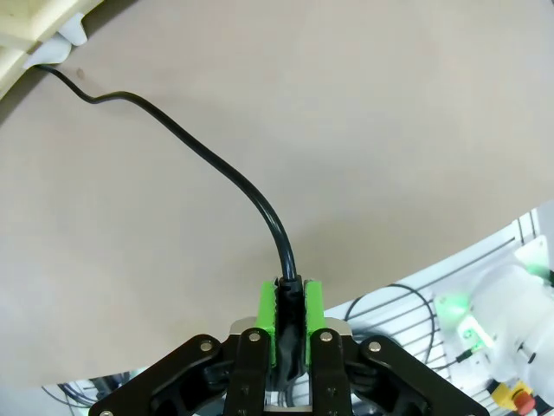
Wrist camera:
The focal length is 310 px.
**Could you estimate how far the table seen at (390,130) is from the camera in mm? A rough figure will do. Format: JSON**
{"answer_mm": 274}

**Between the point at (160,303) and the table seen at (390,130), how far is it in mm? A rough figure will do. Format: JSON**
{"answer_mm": 301}

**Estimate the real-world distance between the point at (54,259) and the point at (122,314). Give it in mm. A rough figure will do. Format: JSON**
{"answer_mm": 122}

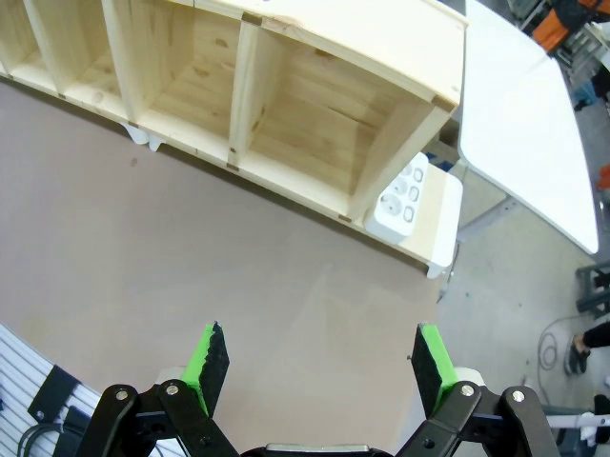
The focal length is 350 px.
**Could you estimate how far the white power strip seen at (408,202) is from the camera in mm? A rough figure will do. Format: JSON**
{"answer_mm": 537}

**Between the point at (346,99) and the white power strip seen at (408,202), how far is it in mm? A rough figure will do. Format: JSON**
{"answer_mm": 203}

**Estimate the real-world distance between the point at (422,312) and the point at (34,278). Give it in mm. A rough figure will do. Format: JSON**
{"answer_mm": 663}

